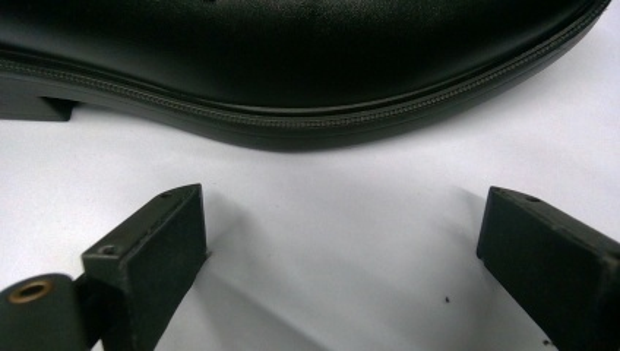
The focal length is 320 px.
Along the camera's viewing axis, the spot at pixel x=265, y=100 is 10.2 cm out.
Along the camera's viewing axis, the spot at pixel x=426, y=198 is 11.4 cm out.
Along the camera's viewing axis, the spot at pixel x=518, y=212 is 7.5 cm out.
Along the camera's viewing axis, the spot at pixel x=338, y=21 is 9.0 cm out.
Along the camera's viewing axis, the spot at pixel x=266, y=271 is 10.4 cm out.
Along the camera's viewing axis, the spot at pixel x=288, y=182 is 11.7 cm out.
